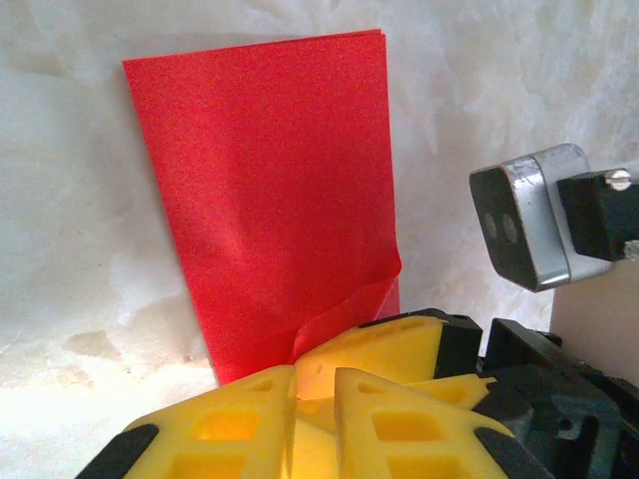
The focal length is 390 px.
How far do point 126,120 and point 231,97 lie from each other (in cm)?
3.1

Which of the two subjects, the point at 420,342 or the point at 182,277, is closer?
the point at 182,277

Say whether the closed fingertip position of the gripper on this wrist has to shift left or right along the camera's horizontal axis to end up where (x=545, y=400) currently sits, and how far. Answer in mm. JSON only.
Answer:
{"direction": "right", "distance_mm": 55}

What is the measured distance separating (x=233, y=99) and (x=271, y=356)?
0.092m

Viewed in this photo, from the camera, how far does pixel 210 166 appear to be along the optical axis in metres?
0.116

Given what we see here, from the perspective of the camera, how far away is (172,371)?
0.408ft

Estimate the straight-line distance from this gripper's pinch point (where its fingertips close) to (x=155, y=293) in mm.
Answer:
55

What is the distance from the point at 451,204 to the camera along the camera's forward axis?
206mm

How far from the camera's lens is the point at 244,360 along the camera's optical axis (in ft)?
0.463

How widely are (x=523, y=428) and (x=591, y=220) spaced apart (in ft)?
0.193

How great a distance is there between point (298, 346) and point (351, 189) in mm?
66

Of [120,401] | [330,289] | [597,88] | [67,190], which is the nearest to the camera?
[67,190]

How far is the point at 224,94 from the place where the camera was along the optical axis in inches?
4.47

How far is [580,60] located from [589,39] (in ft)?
0.053

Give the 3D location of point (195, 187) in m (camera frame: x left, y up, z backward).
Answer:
(0.034, 0.016, -0.115)

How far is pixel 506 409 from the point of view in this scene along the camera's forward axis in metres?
0.091

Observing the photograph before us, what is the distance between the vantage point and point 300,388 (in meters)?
0.157

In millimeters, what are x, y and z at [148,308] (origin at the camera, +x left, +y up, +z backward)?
(48, -19, -114)

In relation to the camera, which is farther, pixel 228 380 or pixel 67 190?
pixel 228 380

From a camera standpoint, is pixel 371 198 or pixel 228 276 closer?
pixel 228 276

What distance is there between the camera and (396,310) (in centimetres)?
19.6

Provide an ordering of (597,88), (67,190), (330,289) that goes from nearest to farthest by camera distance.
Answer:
(67,190), (330,289), (597,88)

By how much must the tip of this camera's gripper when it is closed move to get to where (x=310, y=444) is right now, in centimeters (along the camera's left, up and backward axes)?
(0.2, -1.9, -0.9)

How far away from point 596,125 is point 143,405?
0.377 m

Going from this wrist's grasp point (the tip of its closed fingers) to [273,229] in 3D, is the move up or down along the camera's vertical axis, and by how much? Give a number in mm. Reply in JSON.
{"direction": "up", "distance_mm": 39}

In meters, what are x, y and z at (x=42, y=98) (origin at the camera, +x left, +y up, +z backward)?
(0.061, 0.032, -0.087)

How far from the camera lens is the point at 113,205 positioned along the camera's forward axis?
102 millimetres
